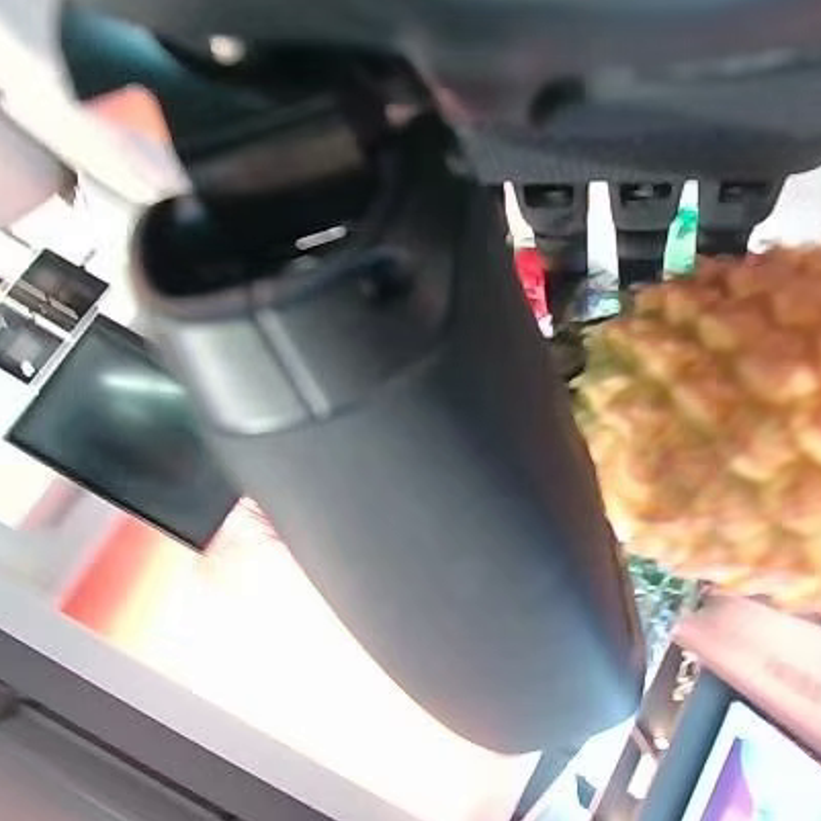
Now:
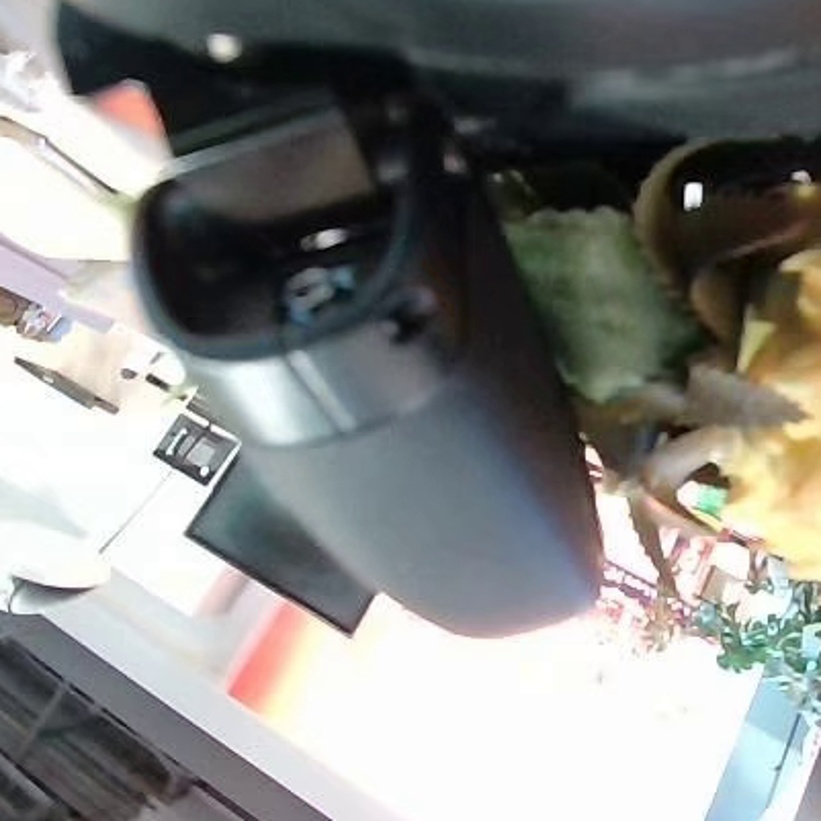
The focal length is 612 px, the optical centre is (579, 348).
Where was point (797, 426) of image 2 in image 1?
moved
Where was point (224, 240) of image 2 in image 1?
on the gripper
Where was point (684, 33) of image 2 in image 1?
on the gripper
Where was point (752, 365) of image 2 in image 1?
moved
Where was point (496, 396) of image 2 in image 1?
on the gripper
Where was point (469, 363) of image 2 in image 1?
on the gripper
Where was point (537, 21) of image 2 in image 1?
on the gripper
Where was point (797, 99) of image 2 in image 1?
on the gripper
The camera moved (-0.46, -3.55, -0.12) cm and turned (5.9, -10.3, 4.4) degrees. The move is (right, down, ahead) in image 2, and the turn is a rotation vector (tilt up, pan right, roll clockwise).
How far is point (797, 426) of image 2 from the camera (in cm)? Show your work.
In image 1: it moved, so can't triangulate
Depth ≈ 9.2 cm
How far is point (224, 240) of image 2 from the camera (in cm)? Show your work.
In image 1: it moves with the camera, so can't triangulate
Depth ≈ 6.1 cm
